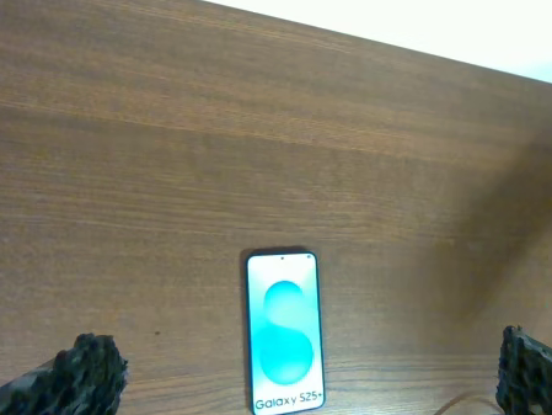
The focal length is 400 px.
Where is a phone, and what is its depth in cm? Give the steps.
Position in the image: (283, 290)
Endpoints: (249, 334), (320, 331)
Size in the image = √((320 − 249)² + (334 − 331)²) = 71 px
Actual size ≈ 7.4 cm
Depth = focal length × actual size ÷ size in the image = 400 × 7.4 ÷ 71 = 41.7 cm
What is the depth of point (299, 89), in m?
0.458
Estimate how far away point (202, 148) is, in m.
0.411
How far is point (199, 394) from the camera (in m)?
0.376
